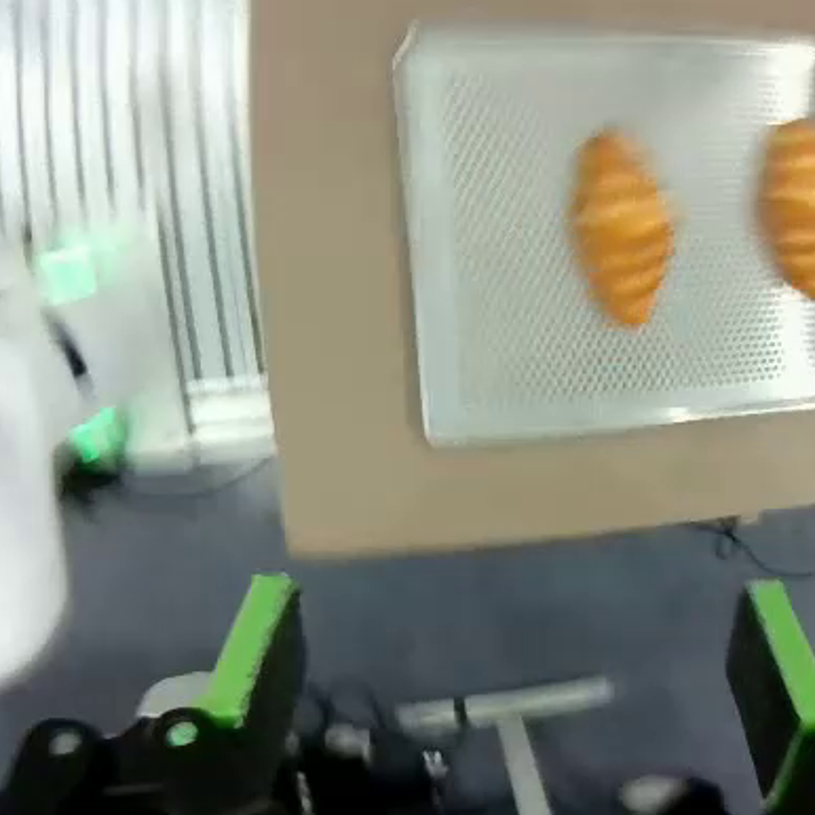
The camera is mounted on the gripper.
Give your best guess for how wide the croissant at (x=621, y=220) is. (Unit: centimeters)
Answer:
about 6.9cm
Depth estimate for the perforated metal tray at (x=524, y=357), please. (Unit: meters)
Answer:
about 0.571m
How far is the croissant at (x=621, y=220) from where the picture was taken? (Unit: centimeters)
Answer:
about 51.6cm
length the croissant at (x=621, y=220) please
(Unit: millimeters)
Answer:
about 140mm
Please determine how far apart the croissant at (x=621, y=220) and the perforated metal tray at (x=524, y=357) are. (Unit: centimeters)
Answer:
about 12.7cm
